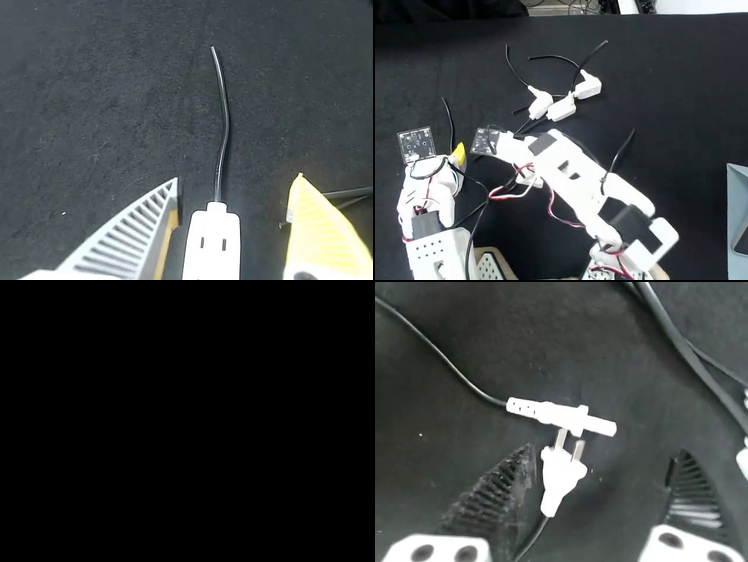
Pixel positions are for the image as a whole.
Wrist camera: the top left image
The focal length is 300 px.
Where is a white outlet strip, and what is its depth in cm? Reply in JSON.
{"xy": [212, 250], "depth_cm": 16.0}
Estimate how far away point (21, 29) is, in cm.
26.7
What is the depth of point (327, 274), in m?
0.08
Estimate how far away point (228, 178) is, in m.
0.20
